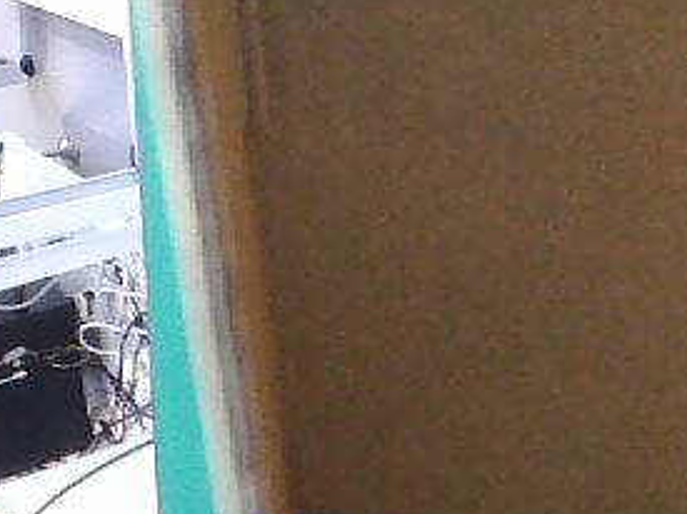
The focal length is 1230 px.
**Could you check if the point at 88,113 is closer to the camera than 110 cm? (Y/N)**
N

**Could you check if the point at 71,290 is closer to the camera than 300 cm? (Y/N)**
Y

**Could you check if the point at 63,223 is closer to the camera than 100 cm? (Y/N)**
N

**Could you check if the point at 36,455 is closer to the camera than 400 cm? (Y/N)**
Y

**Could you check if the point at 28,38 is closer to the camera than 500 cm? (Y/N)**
Y

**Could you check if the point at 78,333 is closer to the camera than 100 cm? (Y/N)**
N

